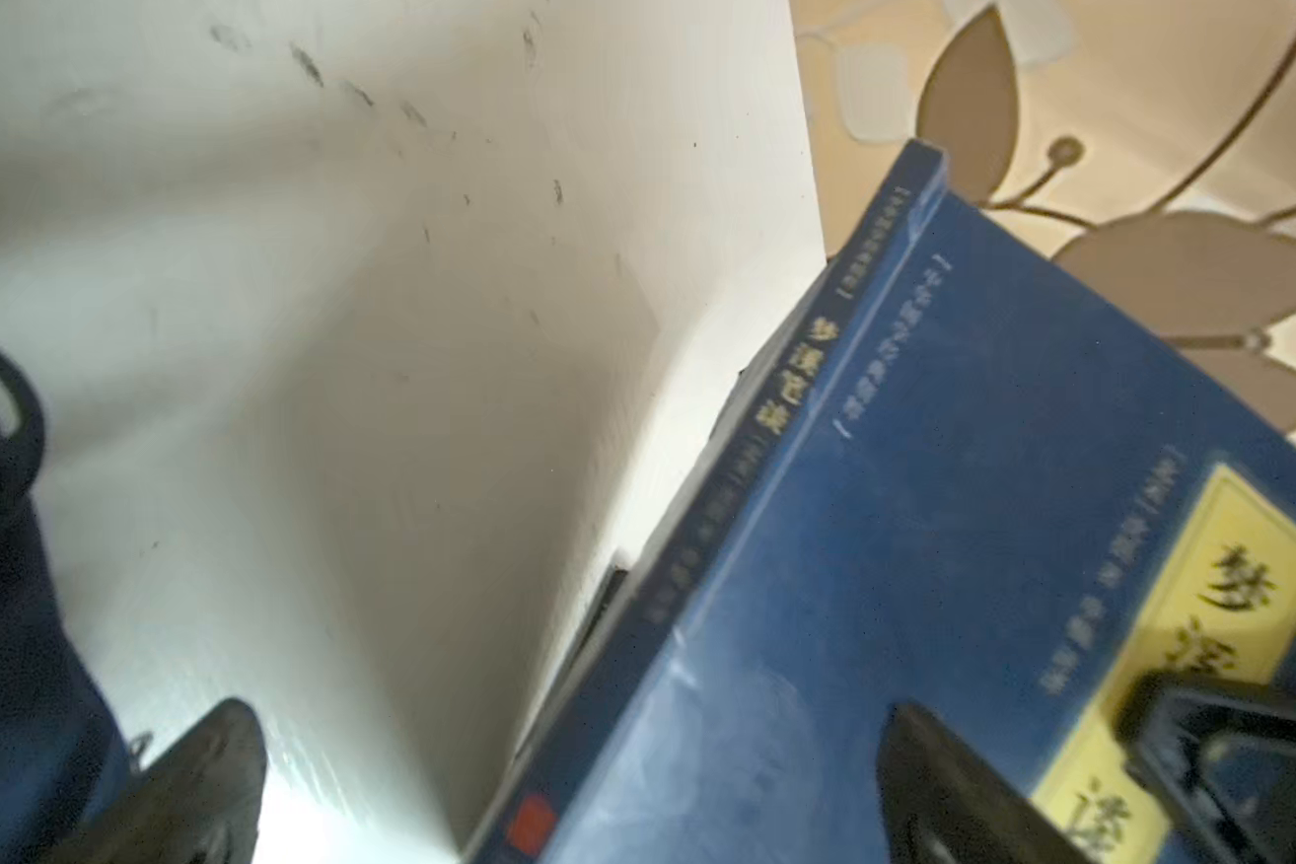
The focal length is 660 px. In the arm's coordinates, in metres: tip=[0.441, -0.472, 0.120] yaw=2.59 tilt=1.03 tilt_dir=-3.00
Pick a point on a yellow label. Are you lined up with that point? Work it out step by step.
Yellow label: pixel (1243, 571)
Spot straight below the gripper: (267, 628)
Error right in the image ≈ 0.134 m
Error up in the image ≈ 0.012 m
Image right, in the arm's axes = (cos(yaw), sin(yaw)) = (cos(2.59), sin(2.59)) = (-0.852, 0.524)
Image up, in the arm's axes = (-sin(yaw), cos(yaw)) = (-0.524, -0.852)
Move = error right × image right + error up × image up = 0.134 × (-0.852, 0.524) + 0.012 × (-0.524, -0.852) = (-0.120, 0.060) m
Goal = tip + move = (0.441, -0.472) + (-0.120, 0.060) = (0.321, -0.412) m
Distance to move = √((-0.120)² + 0.060²) = 0.134 m
Lined up (within 0.02 m)? 0.134 ≥ 0.02, so no
